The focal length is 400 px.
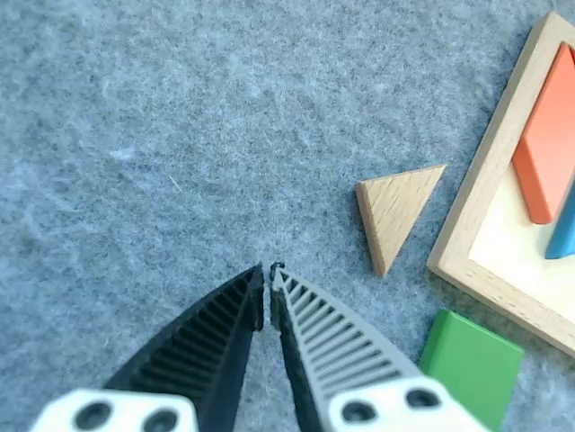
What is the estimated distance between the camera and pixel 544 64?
0.161m

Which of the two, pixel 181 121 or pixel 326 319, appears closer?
pixel 326 319

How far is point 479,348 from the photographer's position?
0.465ft

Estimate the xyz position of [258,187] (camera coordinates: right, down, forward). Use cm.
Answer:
(-1.0, -1.0, 14.2)

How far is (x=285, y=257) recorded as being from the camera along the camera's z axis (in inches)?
5.54

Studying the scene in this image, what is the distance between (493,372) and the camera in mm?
142

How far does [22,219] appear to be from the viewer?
0.126m

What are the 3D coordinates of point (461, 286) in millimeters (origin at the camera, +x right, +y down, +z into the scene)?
(63, 25, 147)

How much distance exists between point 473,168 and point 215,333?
114mm

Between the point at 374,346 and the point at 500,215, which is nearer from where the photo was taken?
the point at 374,346

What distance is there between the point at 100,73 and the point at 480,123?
142 mm

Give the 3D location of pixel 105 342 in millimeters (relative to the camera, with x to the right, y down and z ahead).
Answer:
(-56, 39, 126)

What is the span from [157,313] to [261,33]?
104 millimetres

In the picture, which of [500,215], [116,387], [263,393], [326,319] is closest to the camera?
[116,387]

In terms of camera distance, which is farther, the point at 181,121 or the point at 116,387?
the point at 181,121

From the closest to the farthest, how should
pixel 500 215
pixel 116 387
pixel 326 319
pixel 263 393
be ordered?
pixel 116 387 → pixel 326 319 → pixel 263 393 → pixel 500 215

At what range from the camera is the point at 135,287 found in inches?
5.12

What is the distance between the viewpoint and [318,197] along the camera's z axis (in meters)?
0.146

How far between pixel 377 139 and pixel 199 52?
0.236ft

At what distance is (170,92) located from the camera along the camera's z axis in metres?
0.139

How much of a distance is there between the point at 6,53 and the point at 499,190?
0.580ft

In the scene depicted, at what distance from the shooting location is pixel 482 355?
0.465 ft

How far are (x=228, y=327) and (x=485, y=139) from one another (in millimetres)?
121
